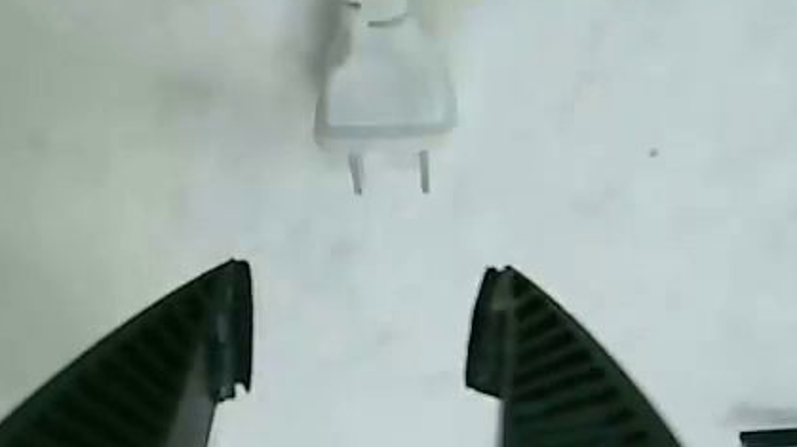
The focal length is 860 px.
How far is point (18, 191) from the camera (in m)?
0.172
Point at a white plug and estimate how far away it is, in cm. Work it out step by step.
Pixel: (387, 97)
Endpoints: (326, 59), (444, 59)
Span in pixels = 444 - 326 = 118 px
True span ~ 1.9 cm
Depth = focal length * true span / span in pixels = 860 * 1.9 / 118 = 13.8 cm
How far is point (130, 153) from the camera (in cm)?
16.3
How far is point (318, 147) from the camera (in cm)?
15.7
